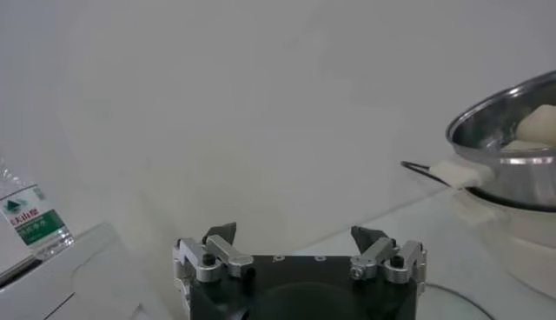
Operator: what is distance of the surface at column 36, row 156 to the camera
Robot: Depth: 72.5 cm.
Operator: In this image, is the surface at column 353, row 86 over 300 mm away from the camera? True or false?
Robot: True.
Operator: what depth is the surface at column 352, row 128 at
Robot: Estimated at 67.5 cm.
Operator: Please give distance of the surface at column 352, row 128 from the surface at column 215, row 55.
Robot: Best guess: 35.6 cm.
